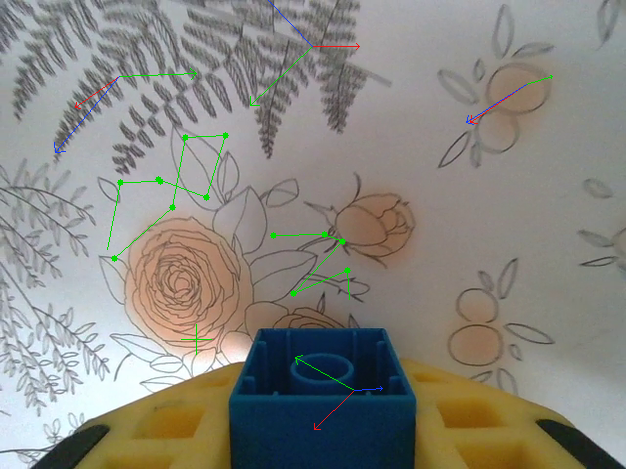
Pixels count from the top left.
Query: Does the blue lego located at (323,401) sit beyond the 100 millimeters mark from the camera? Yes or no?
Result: No
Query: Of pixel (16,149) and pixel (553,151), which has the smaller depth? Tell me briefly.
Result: Pixel (553,151) is nearer.
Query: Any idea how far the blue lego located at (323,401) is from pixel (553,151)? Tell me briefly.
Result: ~73 millimeters
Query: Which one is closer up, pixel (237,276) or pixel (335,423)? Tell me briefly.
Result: Pixel (335,423) is closer to the camera.
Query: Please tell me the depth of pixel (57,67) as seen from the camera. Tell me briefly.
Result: 111 millimeters, roughly.
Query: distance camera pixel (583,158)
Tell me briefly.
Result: The camera is 84 millimeters from pixel (583,158).
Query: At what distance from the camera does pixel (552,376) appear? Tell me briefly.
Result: It's 91 millimeters away.
